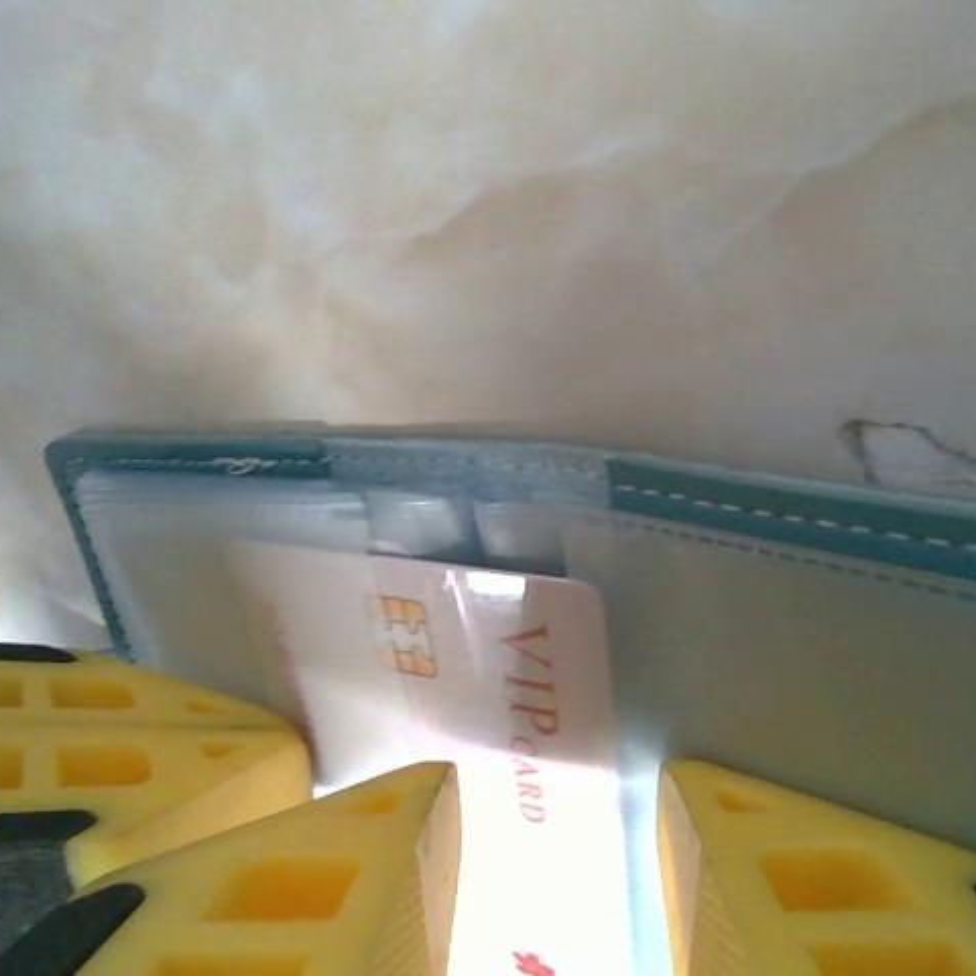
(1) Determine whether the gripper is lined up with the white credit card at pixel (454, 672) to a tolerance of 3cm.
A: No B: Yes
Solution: B
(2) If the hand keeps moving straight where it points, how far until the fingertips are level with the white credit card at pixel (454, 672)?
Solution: 1cm
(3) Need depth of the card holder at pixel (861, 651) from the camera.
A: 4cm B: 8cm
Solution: B
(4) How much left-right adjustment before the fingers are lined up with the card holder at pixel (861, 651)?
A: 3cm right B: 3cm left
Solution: A
